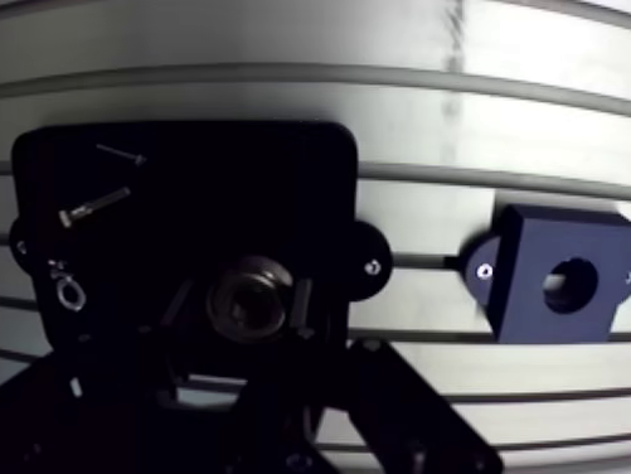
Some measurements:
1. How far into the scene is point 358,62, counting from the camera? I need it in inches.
9.0
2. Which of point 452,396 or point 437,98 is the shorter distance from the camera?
point 437,98
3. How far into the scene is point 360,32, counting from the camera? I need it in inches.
8.8
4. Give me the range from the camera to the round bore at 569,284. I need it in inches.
10.1
